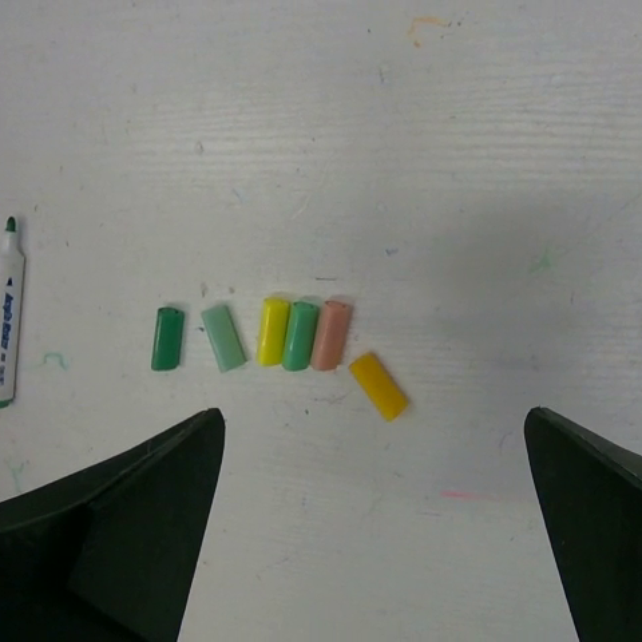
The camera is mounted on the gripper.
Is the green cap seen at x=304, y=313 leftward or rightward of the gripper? left
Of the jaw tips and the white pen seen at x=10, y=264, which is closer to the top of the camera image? the white pen seen at x=10, y=264
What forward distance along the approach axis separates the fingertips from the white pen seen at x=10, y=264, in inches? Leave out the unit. 4.6
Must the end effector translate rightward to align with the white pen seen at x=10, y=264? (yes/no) no
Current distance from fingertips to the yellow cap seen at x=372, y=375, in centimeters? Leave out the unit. 8.6
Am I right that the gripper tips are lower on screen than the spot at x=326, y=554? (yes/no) no
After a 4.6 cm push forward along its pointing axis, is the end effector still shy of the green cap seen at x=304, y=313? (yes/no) yes
